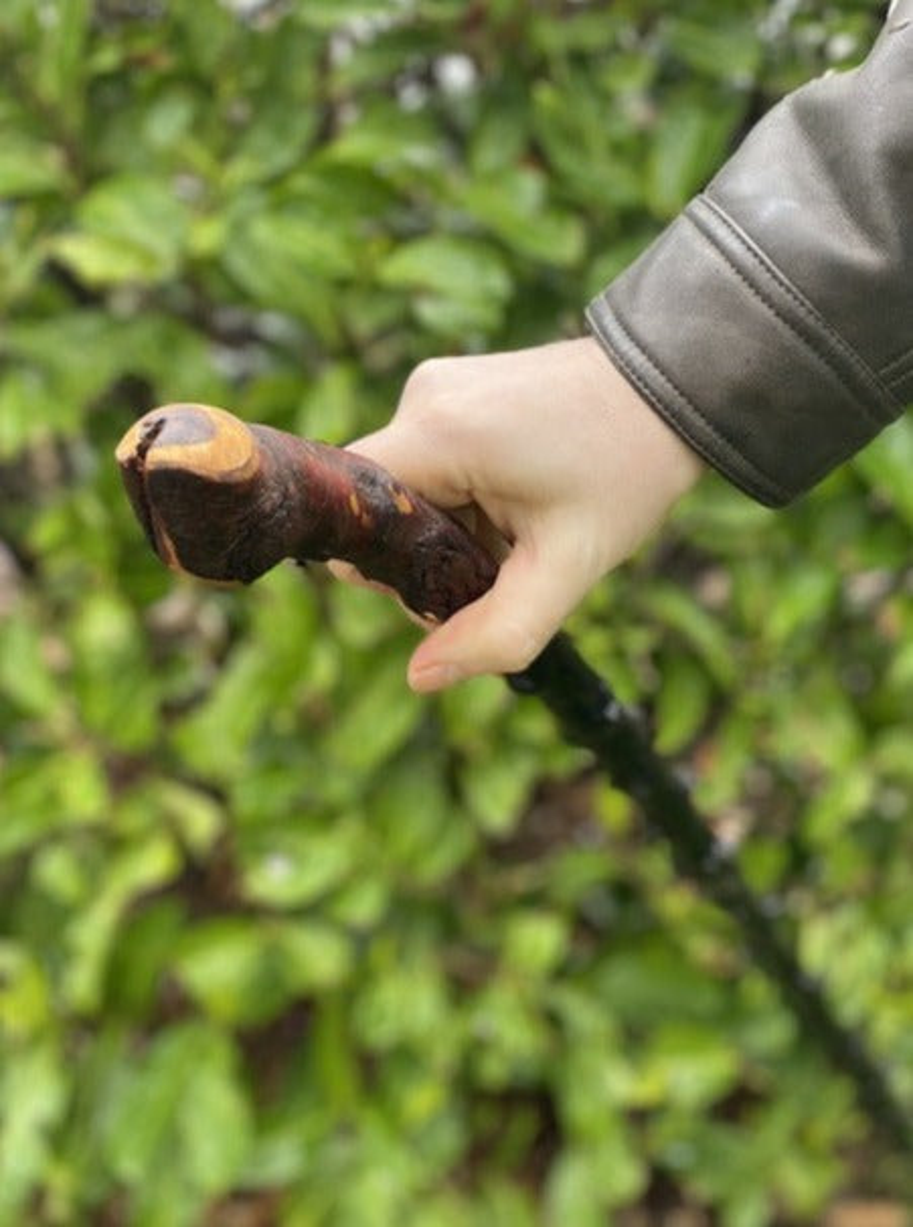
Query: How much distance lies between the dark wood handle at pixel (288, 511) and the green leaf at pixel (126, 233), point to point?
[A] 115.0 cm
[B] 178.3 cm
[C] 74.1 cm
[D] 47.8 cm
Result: D
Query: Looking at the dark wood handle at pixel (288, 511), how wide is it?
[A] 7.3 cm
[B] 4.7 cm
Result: B
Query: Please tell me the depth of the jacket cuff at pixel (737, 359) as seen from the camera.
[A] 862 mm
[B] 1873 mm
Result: A
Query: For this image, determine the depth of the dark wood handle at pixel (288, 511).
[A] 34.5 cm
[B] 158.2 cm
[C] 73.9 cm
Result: C
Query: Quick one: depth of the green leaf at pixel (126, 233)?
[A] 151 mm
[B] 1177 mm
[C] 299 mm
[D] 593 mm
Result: B
